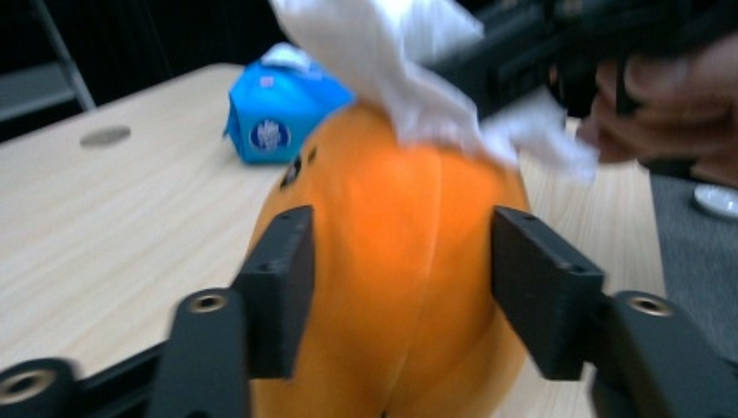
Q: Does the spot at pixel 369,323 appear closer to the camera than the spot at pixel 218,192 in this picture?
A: yes
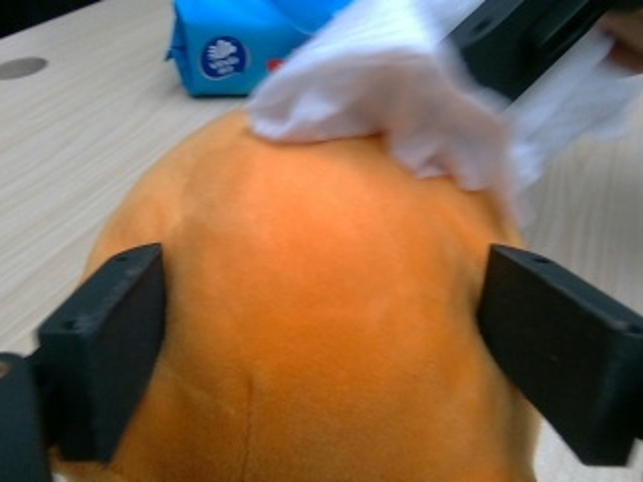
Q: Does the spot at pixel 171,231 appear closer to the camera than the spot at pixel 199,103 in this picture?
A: yes
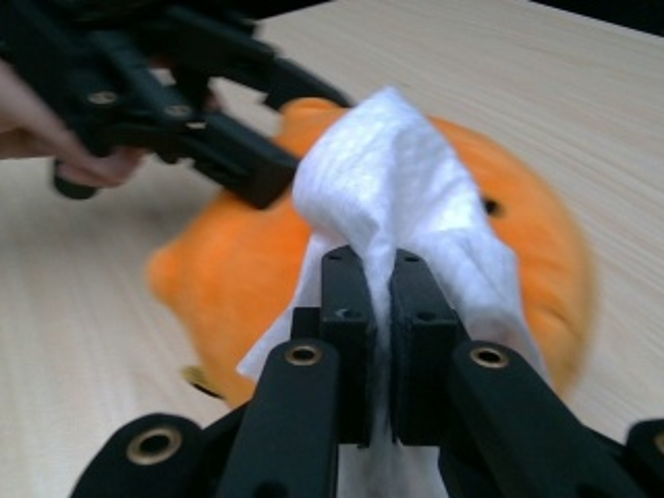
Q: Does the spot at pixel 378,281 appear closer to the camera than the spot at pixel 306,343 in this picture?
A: no
